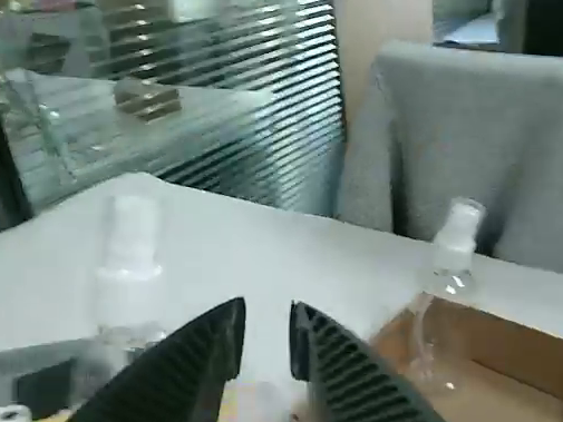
### Would you say the spot at pixel <34, 209> is behind the spot at pixel <360, 305>, depth-wise, from the camera's view? Yes or no?
yes

### Estimate the distance between the camera and the spot at pixel <280, 50>. Measure in centimeters.
111.0 cm

### Checking: how far is the spot at pixel <293, 410> from my camera right now (centimeters)?
35.4 cm

### Depth check: which is nearer the camera, the spot at pixel <443, 158> or the spot at pixel <357, 389>?
the spot at pixel <357, 389>

### What depth would a depth sensor at the camera report for the spot at pixel <374, 95> (centimeters)?
52.9 cm

### What's the straight distance from the spot at pixel <357, 389> over to the spot at pixel <280, 50> (centimeters)?
108.4 cm

